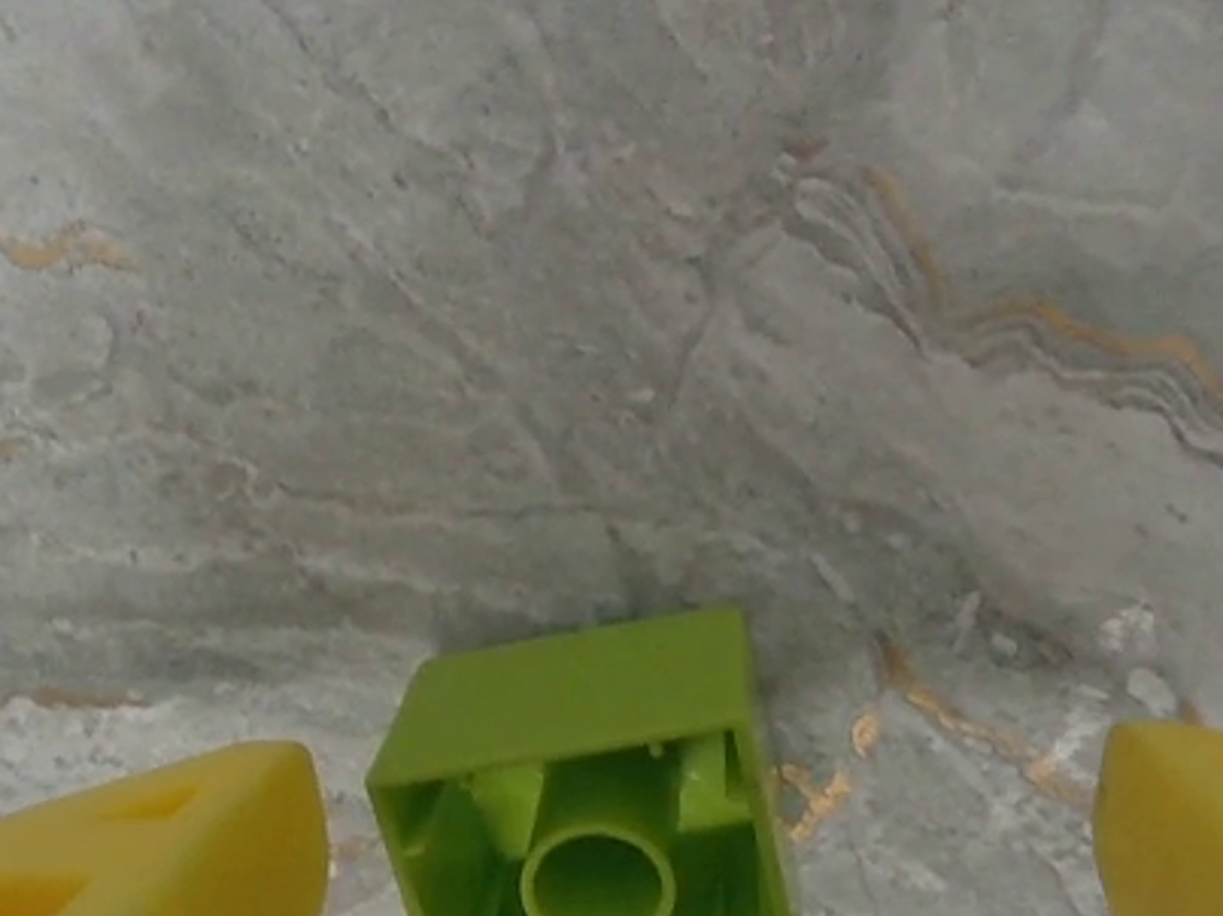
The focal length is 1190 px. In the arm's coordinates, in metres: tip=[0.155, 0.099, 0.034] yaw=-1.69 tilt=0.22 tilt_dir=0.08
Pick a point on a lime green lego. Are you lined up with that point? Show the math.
Lime green lego: pixel (575, 808)
Spot straight below the gripper: (711, 756)
Error right in the image: about -0.011 m
Error up in the image: about -0.005 m
Image right, in the arm's axes = (cos(yaw), sin(yaw)) = (cos(-1.69), sin(-1.69)) = (-0.119, -0.993)
Image up, in the arm's axes = (-sin(yaw), cos(yaw)) = (0.993, -0.119)
Move = error right * image right + error up * image up = -0.011 * (-0.119, -0.993) + (-0.005) * (0.993, -0.119) = (-0.004, 0.012) m
Target = tip + move = (0.155, 0.099) + (-0.004, 0.012) = (0.151, 0.111) m
Distance to move = sqrt((-0.004)^2 + 0.012^2) = 0.013 m
Lined up (within 0.02 m)? 0.013 < 0.02, so yes
